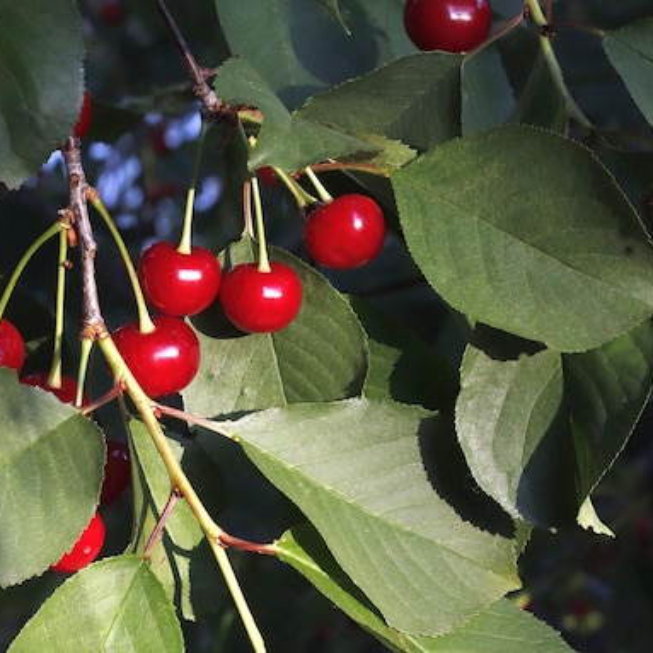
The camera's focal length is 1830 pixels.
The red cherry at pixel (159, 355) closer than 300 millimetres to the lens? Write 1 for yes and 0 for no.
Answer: 0
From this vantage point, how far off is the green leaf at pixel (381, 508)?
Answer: ~375 millimetres
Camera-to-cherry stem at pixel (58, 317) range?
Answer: ~386 millimetres
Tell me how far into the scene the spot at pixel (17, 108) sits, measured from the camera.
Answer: ~386 millimetres
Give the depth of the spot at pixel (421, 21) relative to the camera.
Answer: ~429 millimetres
